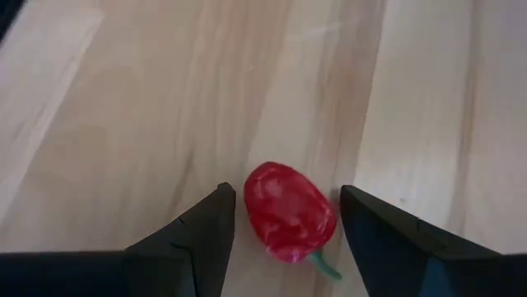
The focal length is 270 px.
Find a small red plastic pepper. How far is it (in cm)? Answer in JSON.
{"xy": [291, 213], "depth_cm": 8.7}
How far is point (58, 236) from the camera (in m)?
0.106
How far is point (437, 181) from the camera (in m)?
0.107
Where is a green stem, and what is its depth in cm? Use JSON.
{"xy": [319, 261], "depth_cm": 10.1}
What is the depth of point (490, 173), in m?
0.108
